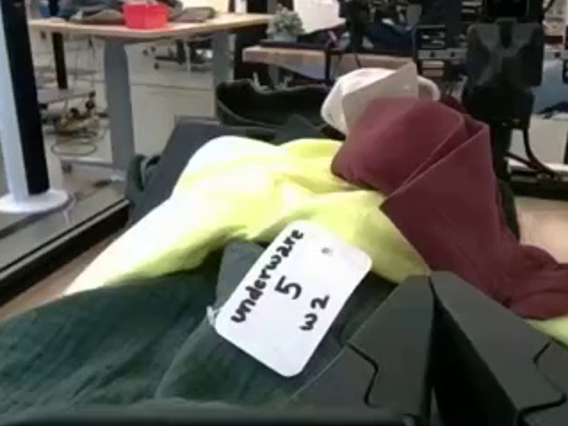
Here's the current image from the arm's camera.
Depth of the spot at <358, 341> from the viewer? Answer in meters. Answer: 0.076
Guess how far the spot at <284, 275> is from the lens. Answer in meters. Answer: 0.225
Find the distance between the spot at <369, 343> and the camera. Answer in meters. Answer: 0.074
